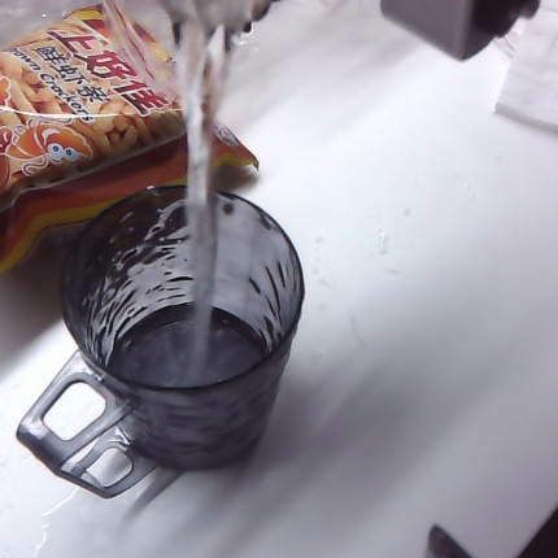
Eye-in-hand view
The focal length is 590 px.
Distance from the jaw tips to the snack bag near (20, 144) along the approach axis, in centimeters?
About 18.6 cm along the axis.
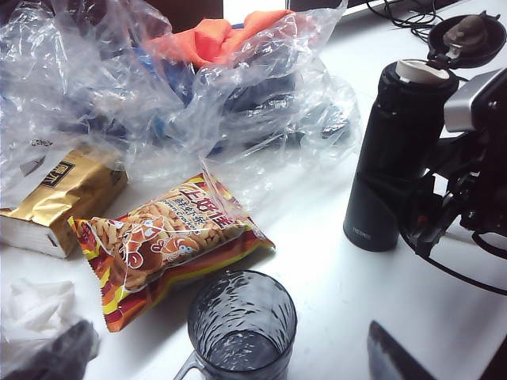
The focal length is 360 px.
Distance from the jaw tips to the cup along the approach axis, in centimeters?
About 15.7 cm along the axis.
